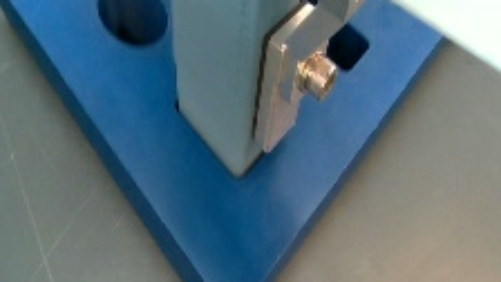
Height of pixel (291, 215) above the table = 4.8 centimeters.
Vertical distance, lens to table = 17.8 centimeters.
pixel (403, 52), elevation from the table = 4.9 centimeters.
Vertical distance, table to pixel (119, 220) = 0.0 centimeters.
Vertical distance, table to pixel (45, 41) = 4.9 centimeters.
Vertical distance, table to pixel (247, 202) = 4.8 centimeters.
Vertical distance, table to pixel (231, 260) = 4.8 centimeters.
